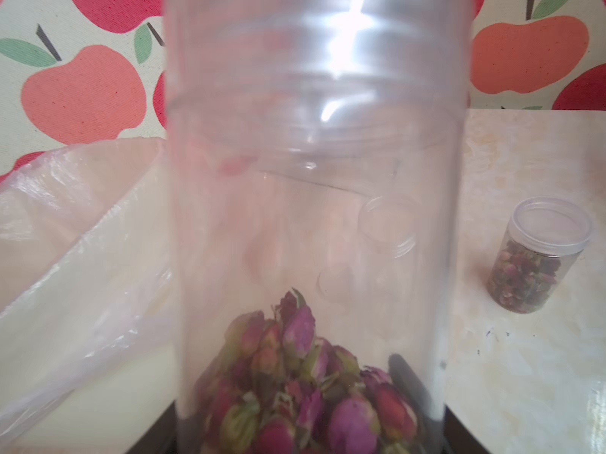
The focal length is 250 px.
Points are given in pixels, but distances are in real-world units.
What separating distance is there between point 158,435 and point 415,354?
0.941ft

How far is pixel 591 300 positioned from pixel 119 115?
0.756 meters

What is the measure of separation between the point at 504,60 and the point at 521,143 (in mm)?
197

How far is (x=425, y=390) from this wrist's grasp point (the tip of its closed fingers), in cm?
23.4

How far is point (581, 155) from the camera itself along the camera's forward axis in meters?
0.384

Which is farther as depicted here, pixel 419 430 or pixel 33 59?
pixel 33 59

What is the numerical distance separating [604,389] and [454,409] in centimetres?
13.0

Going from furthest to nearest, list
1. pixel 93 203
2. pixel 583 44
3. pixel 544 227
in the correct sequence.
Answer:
pixel 583 44
pixel 93 203
pixel 544 227

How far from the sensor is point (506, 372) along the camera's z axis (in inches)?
10.10

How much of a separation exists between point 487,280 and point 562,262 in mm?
104

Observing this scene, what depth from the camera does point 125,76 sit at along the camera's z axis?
48.9cm

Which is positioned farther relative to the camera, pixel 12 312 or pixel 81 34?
pixel 81 34

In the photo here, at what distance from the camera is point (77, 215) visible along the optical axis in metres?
0.284

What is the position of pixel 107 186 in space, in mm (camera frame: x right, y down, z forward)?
(-219, -43, 289)

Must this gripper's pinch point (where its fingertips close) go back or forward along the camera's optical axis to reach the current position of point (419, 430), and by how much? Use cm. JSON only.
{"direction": "back", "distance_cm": 2.6}

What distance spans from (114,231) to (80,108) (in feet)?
1.487

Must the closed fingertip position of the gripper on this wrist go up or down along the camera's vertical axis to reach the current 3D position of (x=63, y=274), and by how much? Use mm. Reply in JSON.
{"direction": "up", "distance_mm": 26}

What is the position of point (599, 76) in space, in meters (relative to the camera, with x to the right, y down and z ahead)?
(0.536, -0.255, 0.444)

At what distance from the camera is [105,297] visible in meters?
0.147

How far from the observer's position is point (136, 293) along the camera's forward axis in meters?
0.157

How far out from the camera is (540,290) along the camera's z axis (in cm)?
25.1

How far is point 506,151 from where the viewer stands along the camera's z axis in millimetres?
437

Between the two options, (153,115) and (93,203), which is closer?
(93,203)

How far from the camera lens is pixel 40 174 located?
0.263 m

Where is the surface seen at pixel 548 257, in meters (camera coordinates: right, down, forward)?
(0.216, 0.025, 0.220)

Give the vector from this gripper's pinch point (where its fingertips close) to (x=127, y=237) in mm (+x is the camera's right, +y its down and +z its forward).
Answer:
(-111, -43, 64)

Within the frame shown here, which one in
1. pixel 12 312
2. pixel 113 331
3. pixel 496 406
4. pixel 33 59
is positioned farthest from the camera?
pixel 33 59
